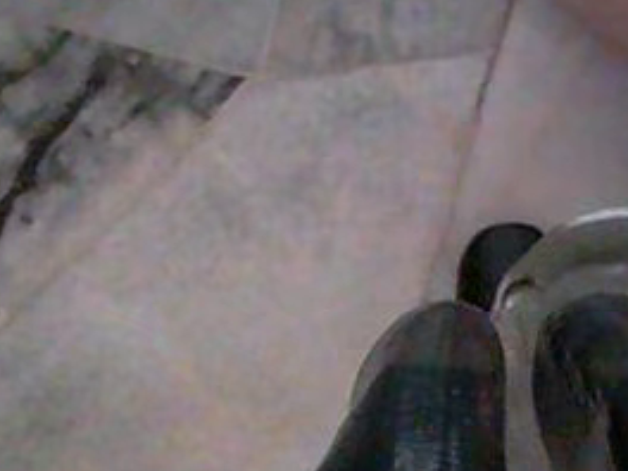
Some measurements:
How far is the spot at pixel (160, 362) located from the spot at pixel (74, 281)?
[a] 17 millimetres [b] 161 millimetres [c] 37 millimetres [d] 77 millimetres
[d]
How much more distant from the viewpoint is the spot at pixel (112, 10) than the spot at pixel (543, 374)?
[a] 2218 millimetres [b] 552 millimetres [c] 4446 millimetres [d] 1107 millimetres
[b]
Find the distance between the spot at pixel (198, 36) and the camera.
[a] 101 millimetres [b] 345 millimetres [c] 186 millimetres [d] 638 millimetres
[d]
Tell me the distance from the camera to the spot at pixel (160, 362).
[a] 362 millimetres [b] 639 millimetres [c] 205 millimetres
[b]
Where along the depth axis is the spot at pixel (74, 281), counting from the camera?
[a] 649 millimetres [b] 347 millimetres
[a]
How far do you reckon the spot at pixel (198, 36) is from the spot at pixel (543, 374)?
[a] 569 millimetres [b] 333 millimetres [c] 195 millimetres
[a]
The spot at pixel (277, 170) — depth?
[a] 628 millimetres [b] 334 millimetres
[a]
